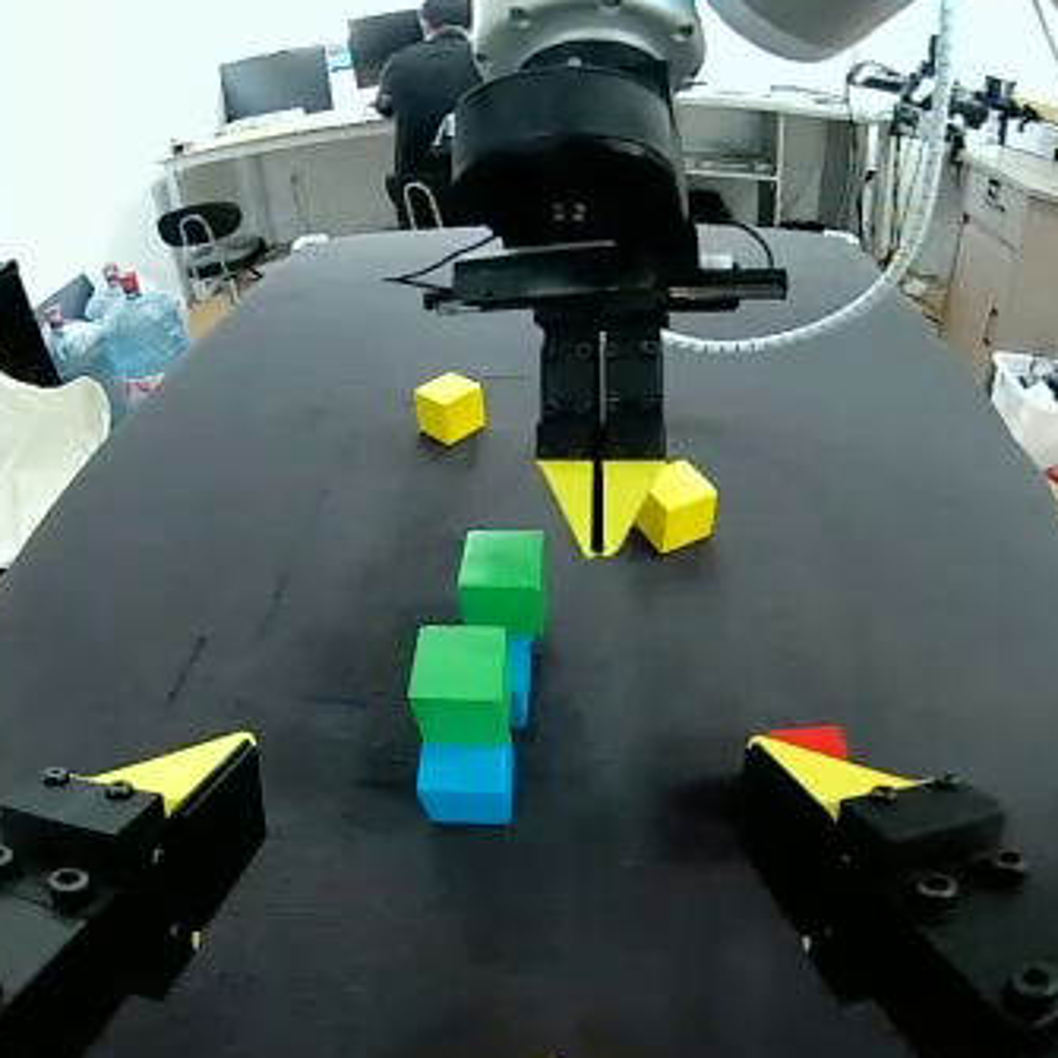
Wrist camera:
sensor-to-blue cube at (462, 781) distance (centimeters) = 21.0
the green cube at (462, 661) width (real) (centimeters) = 3.2
est. distance the blue cube at (462, 781) to the green cube at (462, 661) (centimeters) = 4.2
the yellow cube at (680, 503) depth value (centimeters) = 30.8
